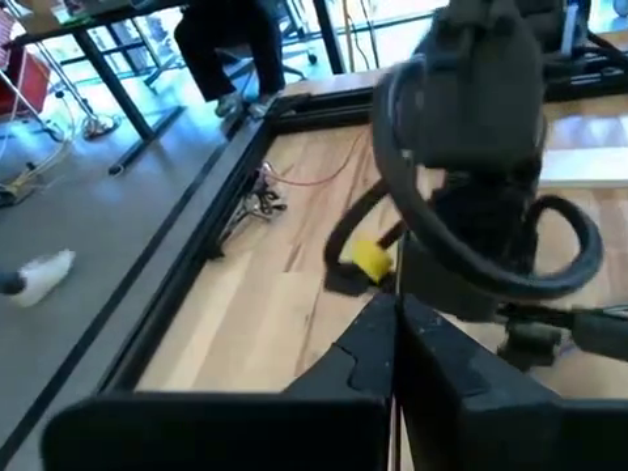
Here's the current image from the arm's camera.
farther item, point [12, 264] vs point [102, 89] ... Point [102, 89]
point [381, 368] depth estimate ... 6cm
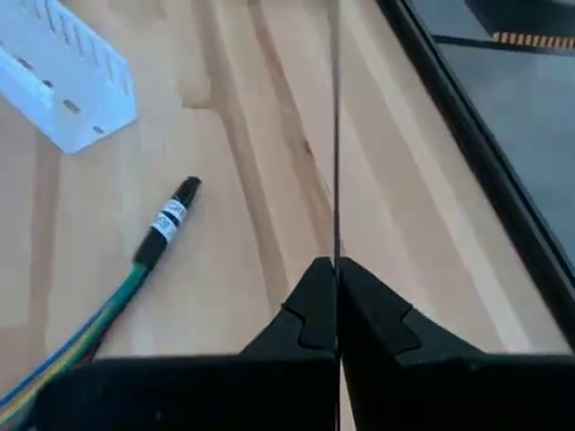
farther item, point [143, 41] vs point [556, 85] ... Point [556, 85]
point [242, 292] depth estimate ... 22cm
